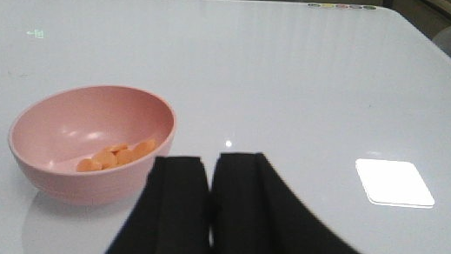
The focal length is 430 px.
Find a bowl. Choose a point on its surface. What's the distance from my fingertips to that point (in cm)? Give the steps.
Where the fingertips would meet: pixel (210, 187), depth ≈ 11.7 cm
Bowl: pixel (72, 123), depth ≈ 37.8 cm
Ahead = object depth − fingertip depth = 37.8 − 11.7 = 26.1 cm
Right of the fingertips ≈ -11.5 cm
Down from the fingertips ≈ 1.5 cm
Total distance = √(ahead² + right² + down²) = √(26.1² + (-11.5)² + 1.5²) = 28.6 cm
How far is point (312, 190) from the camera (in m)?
0.378
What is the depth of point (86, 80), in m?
0.552
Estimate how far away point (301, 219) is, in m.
0.083
